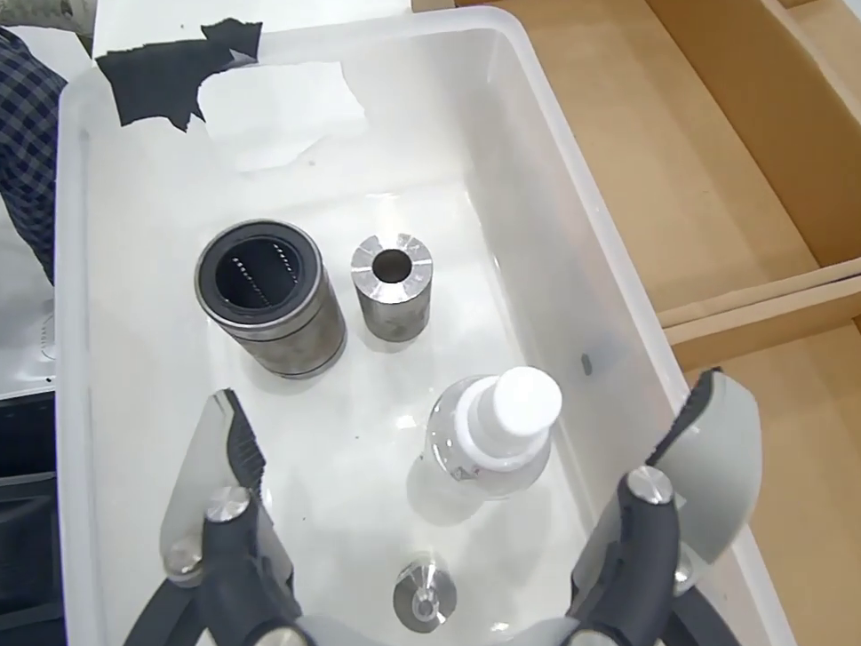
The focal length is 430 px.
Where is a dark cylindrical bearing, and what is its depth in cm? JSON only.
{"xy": [263, 284], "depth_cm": 20.1}
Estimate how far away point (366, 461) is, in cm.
21.9
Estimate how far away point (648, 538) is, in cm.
7.6
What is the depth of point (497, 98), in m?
0.208
